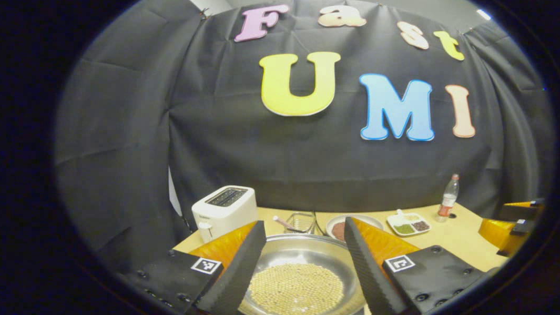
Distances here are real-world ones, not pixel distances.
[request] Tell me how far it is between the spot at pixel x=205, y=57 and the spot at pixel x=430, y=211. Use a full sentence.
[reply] The distance from the spot at pixel x=205, y=57 to the spot at pixel x=430, y=211 is 141.6 cm.
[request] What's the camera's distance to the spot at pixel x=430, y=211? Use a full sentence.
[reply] From the lens, the spot at pixel x=430, y=211 is about 45.6 cm away.
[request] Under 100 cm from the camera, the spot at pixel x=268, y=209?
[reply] Yes
